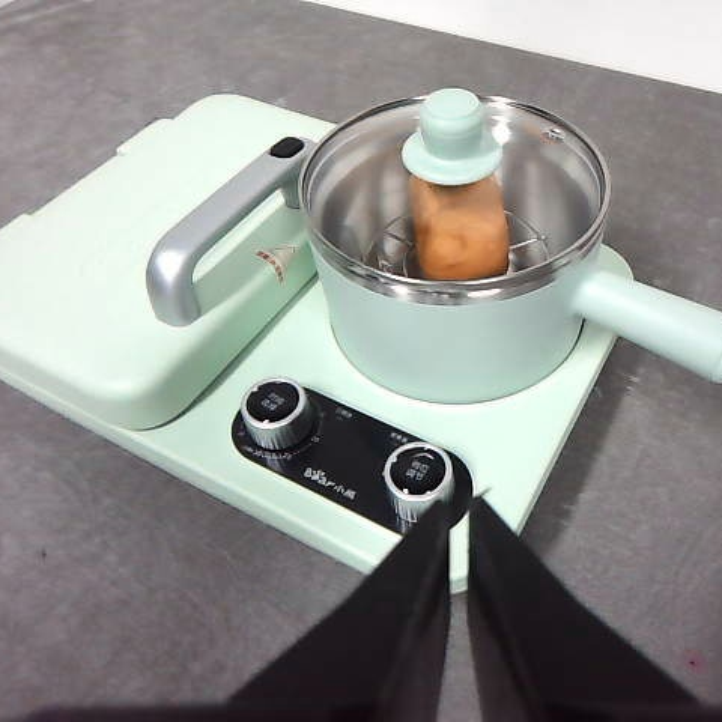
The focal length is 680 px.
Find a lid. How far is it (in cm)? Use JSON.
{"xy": [452, 151], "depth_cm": 31.6}
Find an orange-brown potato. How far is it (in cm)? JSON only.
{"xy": [462, 233], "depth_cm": 34.0}
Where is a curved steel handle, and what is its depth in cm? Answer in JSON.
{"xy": [181, 248], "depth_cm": 34.6}
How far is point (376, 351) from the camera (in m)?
0.352
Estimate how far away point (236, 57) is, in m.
0.727
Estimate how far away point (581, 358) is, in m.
0.385
